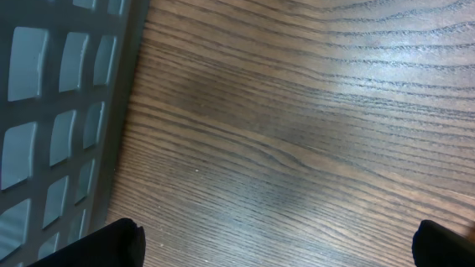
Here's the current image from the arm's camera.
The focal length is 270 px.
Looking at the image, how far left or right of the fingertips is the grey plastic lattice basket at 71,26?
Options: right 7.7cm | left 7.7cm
left 7.7cm
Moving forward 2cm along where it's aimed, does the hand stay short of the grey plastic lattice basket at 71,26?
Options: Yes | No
Yes
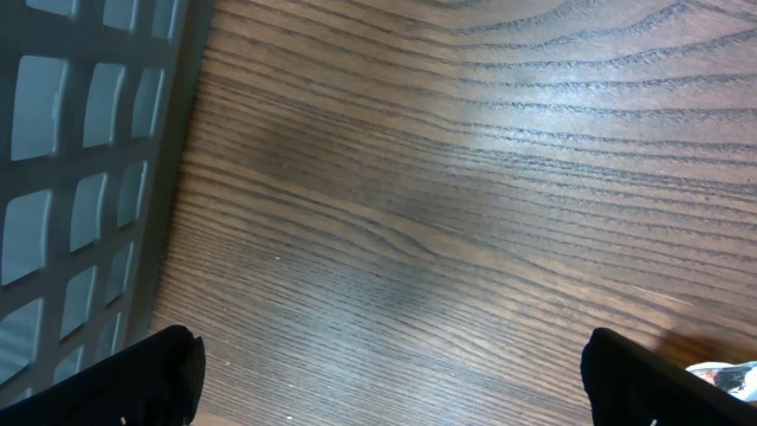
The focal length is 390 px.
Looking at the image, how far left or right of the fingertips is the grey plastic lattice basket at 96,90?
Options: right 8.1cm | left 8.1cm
left 8.1cm
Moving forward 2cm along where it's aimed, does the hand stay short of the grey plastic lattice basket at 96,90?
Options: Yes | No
Yes
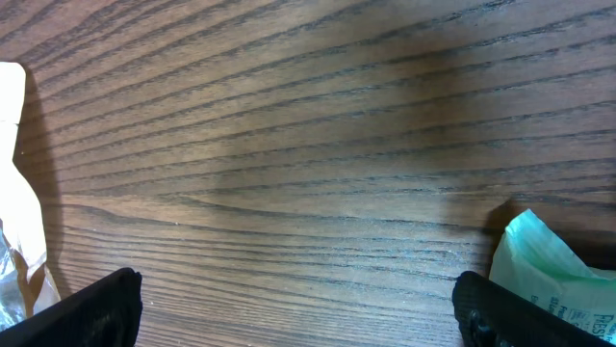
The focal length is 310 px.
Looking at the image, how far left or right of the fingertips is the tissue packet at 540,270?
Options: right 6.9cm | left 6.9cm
right 6.9cm
